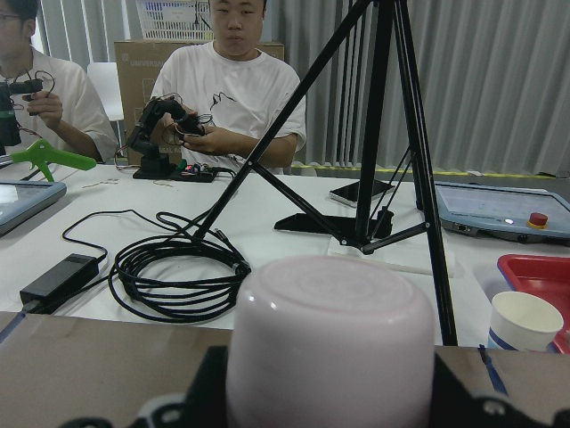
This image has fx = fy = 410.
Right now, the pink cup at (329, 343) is 64 millimeters from the gripper tips.
